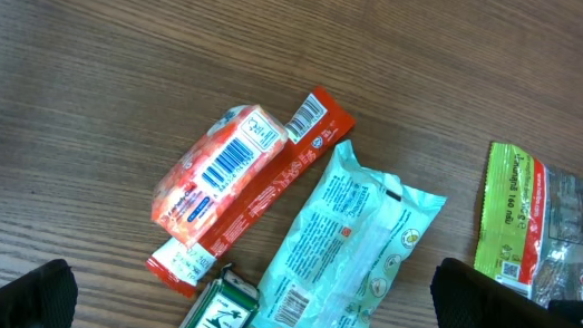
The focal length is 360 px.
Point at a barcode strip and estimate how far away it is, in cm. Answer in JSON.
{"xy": [236, 155], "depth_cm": 17.2}
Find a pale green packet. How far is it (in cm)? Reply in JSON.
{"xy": [365, 216], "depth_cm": 21.7}
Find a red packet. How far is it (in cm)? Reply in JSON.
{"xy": [320, 123], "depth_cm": 22.8}
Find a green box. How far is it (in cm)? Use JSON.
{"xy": [224, 310], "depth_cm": 20.2}
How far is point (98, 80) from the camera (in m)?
0.204
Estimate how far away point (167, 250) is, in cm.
21.4
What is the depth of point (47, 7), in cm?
19.6
